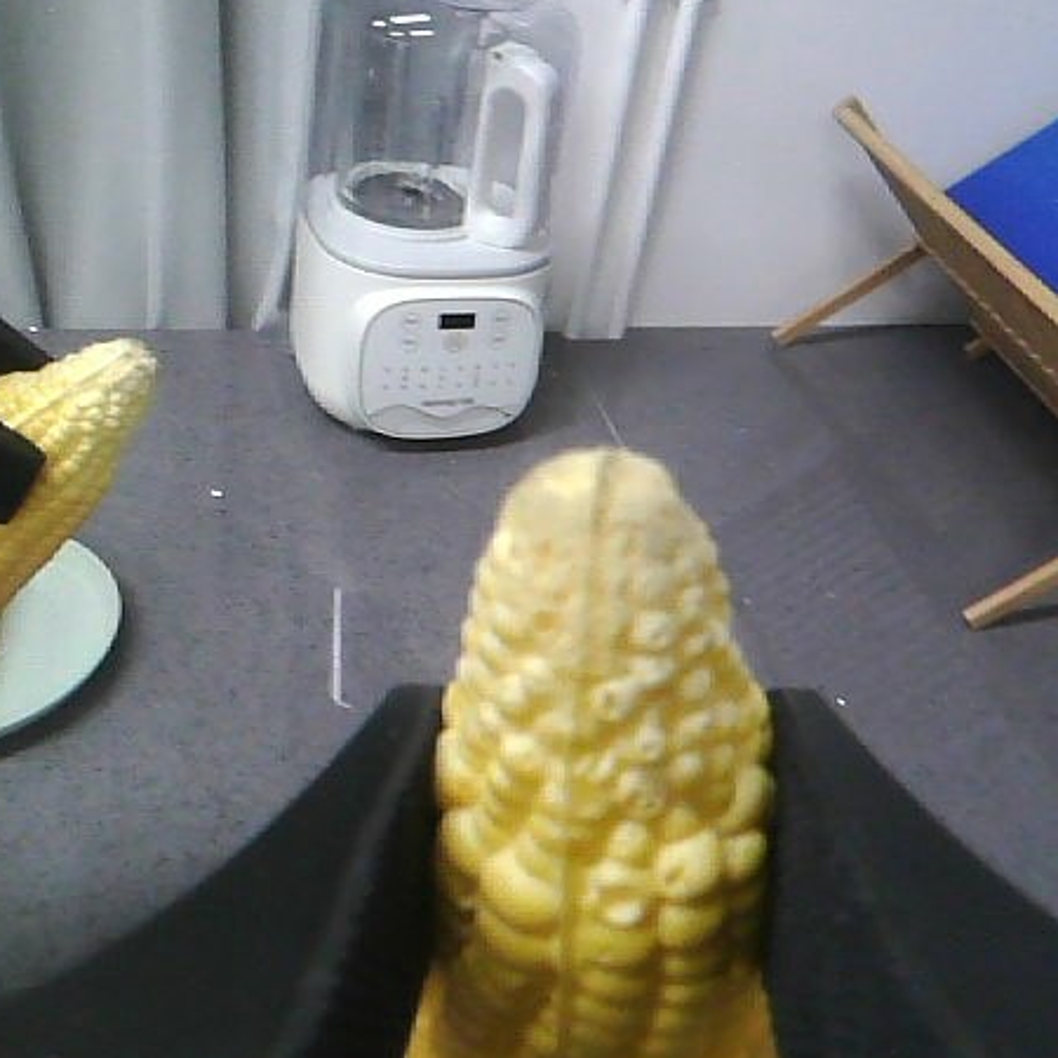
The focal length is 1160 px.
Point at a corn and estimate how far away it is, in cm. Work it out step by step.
Location: (605, 730)
Opposite edges: (438, 766), (762, 766)
Size in the image = 762 - 438 = 324 px
Physical size ~ 2.9 cm
Depth = focal length * physical size / size in the image = 1160 * 2.9 / 324 = 10.4 cm
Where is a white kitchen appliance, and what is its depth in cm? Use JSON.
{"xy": [445, 55], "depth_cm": 84.4}
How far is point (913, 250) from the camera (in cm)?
119.3
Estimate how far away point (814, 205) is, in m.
1.17
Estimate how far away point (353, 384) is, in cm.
90.7
